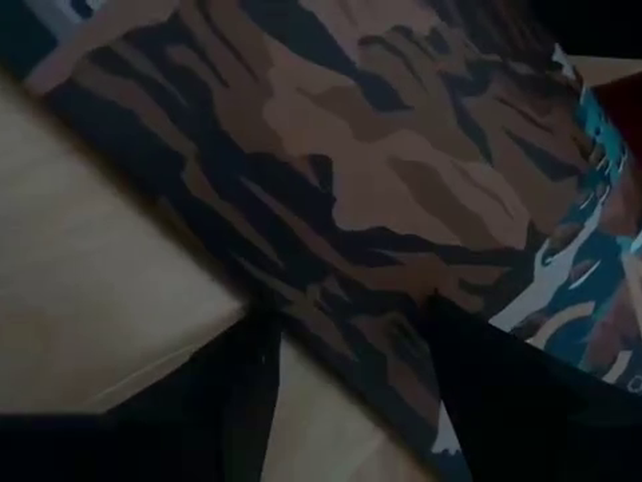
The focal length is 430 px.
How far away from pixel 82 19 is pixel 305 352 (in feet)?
0.28

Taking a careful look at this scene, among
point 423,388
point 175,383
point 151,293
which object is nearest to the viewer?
point 175,383

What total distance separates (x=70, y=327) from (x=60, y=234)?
0.059 ft

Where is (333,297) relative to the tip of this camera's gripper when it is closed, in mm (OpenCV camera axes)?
(-5, -7, -6)

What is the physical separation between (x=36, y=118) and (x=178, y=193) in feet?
0.10

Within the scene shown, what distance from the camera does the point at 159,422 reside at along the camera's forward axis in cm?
4.0

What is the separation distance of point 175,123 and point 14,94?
0.100 feet

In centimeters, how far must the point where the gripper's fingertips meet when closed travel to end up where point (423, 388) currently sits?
2.5

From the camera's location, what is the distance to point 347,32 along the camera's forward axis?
4.10 inches

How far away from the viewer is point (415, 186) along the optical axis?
0.11 meters

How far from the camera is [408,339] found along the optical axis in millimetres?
109

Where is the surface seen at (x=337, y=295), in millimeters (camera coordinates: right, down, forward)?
(4, 13, 104)

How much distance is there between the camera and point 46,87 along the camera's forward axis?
85 millimetres

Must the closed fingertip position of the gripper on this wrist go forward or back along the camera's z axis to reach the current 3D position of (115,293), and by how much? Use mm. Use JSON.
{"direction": "back", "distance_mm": 24}

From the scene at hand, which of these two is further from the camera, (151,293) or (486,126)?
(486,126)

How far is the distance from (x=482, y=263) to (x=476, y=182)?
21mm

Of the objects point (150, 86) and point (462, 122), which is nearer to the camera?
point (150, 86)

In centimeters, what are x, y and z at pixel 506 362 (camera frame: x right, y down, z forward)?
(3.1, 2.0, 7.3)

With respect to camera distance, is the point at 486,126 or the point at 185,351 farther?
the point at 486,126

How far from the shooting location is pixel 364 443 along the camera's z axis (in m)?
0.11

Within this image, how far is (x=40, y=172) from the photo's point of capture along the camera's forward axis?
83 mm

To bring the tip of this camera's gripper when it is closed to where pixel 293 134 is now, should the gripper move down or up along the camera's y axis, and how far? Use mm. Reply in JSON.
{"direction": "up", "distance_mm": 45}

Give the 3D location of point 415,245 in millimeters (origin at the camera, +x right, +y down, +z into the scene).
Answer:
(23, 1, 108)

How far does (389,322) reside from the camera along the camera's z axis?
107mm

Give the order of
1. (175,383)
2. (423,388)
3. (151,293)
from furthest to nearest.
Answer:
1. (423,388)
2. (151,293)
3. (175,383)

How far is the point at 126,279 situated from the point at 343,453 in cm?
6.5

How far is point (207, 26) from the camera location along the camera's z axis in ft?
0.31
